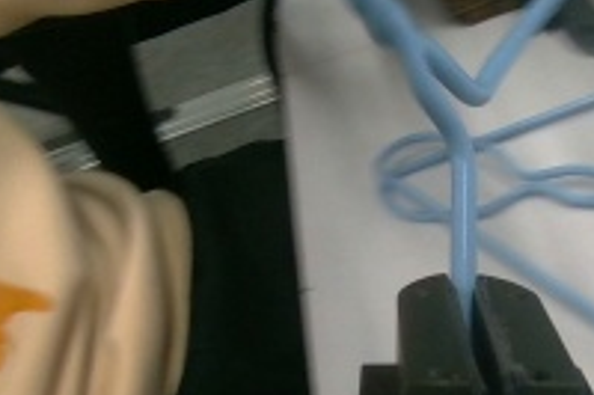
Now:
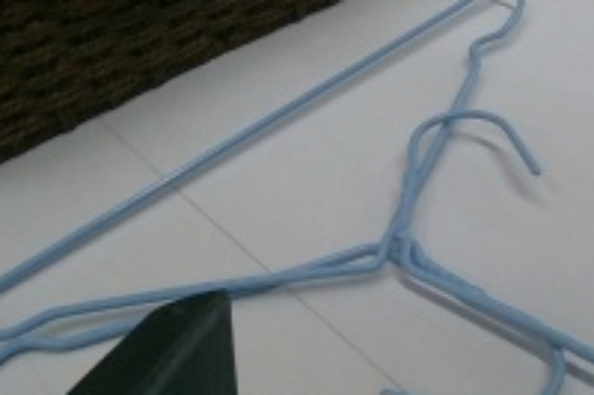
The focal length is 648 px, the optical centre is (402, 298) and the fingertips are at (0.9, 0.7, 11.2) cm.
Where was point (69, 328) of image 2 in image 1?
[582, 186]
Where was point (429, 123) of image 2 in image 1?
out of view
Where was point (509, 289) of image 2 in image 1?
out of view
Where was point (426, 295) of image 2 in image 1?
out of view
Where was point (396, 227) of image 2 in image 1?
out of view
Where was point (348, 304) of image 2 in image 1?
out of view
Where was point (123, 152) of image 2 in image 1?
out of view
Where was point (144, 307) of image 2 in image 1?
out of view
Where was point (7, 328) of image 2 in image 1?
[529, 170]
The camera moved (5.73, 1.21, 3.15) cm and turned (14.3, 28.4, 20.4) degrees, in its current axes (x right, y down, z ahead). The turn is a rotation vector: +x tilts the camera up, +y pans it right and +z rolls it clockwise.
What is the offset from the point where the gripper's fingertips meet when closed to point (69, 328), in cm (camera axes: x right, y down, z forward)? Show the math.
Same point in image 1: (582, 186)
Lens distortion: small
Corrected for the turn = (582, 186) rotated by (-14.3, -28.4, -20.4) degrees = (238, 352)
Disparity in x = 238 − 69 = 169 px
Pixels from centre = 238 − 402 = -164 px
Depth = (focal length × move right − pixels from centre × move ahead) / disparity = (648 × 5.73 − (-164) × 3.15) / 169 = (3713.04 − (-516.6)) / 169 = 4229.64 / 169 = 25.0 cm
Right of the camera = (x − centre x) × depth / focal length = (69 − 402) × 25.0 / 648 = -12.8 cm
Down from the camera = (y − centre y) × depth / focal length = (328 − 298) × 25.0 / 648 = 1.2 cm
Offset = (right, down, depth) − fingertips = (-12.8, 1.2, 25.0) − (0.9, 0.7, 11.2) = (-13.7, 0.5, 13.8) cm
If I closed now, would that point be between the fingertips? no
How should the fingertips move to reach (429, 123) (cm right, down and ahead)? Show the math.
Same point in image 1: out of view, so can't triangulate
Estimated depth ≈ 30.9 cm
Right of the camera = (x − centre x) × depth / focal length = (429 − 402) × 30.9 / 648 = 1.3 cm
Down from the camera = (y − centre y) × depth / focal length = (123 − 298) × 30.9 / 648 = -8.3 cm
Offset = (right, down, depth) − fingertips = (1.3, -8.3, 30.9) − (0.9, 0.7, 11.2) = (0.4, -9.0, 19.7) cm
If I closed now, would that point be between the fingertips? no
